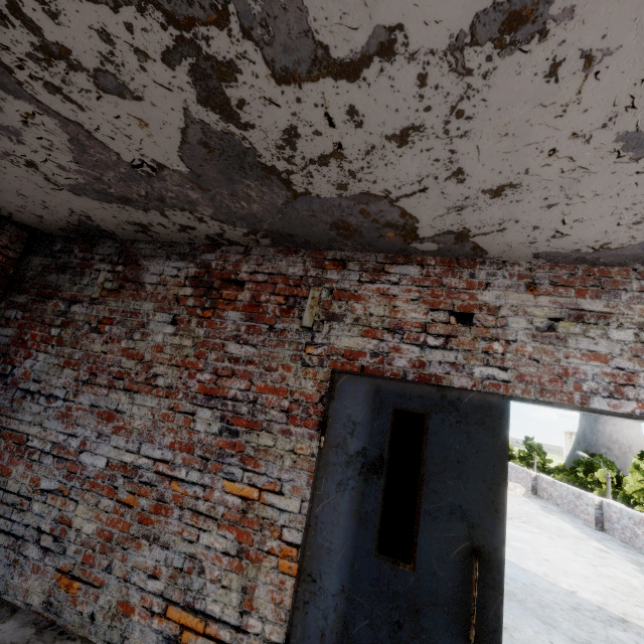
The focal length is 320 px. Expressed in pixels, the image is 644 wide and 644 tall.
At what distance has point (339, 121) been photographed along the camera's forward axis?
1.52 meters

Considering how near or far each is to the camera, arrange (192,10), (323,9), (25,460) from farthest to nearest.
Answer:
(25,460) > (192,10) > (323,9)

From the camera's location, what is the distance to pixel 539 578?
490 cm

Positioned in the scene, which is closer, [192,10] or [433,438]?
[192,10]

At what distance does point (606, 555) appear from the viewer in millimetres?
6648

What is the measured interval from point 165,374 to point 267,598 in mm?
1827

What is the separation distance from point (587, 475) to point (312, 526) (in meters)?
49.6

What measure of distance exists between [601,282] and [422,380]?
1.41 m

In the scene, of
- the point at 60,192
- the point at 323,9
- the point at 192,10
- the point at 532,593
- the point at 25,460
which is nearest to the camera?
the point at 323,9

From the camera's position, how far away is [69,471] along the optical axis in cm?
275

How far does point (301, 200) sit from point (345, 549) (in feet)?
7.57

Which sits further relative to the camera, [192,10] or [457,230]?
[457,230]

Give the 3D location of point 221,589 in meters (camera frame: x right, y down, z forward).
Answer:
(-0.69, 1.85, 2.23)

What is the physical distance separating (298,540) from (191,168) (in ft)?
8.43

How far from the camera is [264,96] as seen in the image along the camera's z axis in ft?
4.79

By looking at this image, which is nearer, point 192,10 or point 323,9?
point 323,9

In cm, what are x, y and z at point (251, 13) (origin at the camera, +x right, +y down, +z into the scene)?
(-25, -110, 115)

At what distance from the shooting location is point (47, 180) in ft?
8.25

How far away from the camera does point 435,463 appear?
79.7 inches

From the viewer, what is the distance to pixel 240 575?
2225 millimetres

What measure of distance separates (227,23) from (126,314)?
8.67 feet

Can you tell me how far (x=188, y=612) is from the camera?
2.23m

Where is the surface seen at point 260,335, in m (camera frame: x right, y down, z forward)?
(-0.52, 0.11, 2.71)
